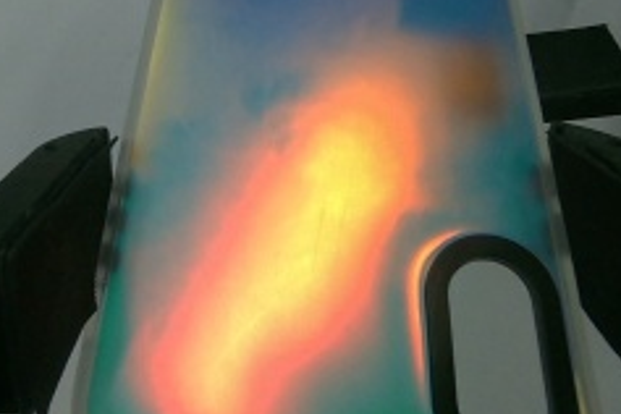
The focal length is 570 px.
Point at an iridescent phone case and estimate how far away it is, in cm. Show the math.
Position in the image: (331, 161)
Opposite edges: (126, 135), (532, 130)
Apparent size = sqrt((532 - 126)^2 + (135 - 130)^2) = 406 px
Real size: about 6.2 cm
Distance = focal length * real size / apparent size = 570 * 6.2 / 406 = 8.7 cm
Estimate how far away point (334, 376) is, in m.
0.074
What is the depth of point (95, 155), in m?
0.086
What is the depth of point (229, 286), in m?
0.078
